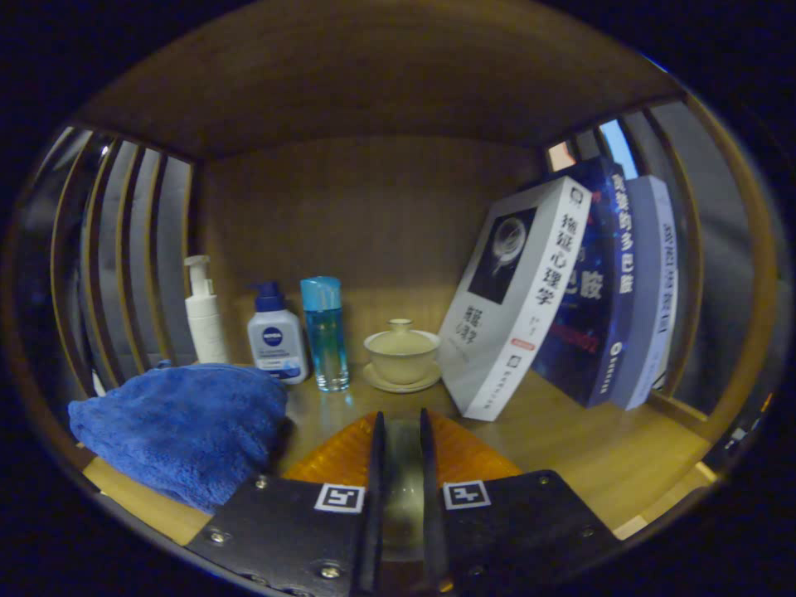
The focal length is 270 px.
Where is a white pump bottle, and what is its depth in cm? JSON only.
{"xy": [204, 311], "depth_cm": 25.6}
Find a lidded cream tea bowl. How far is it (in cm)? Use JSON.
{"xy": [402, 356], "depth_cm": 24.6}
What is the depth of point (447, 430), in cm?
11.8
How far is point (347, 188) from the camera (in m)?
0.319
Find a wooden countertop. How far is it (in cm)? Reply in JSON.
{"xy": [595, 457], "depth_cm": 13.3}
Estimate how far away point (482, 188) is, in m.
0.334
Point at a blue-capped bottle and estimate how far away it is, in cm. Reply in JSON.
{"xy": [274, 335], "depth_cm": 27.4}
